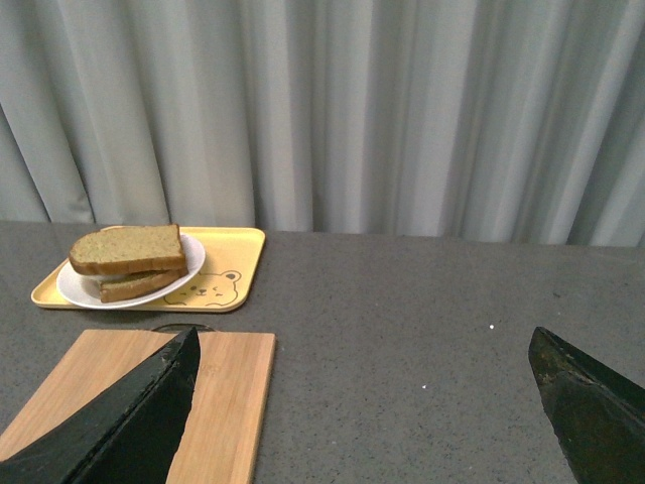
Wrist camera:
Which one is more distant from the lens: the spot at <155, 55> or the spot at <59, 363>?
The spot at <155, 55>
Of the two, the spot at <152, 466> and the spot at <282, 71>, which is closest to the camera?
The spot at <152, 466>
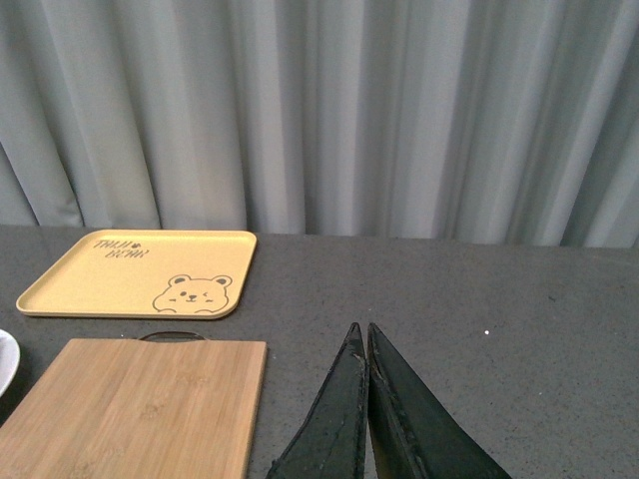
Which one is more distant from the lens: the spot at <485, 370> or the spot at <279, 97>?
The spot at <279, 97>
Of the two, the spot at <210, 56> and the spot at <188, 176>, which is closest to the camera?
The spot at <210, 56>
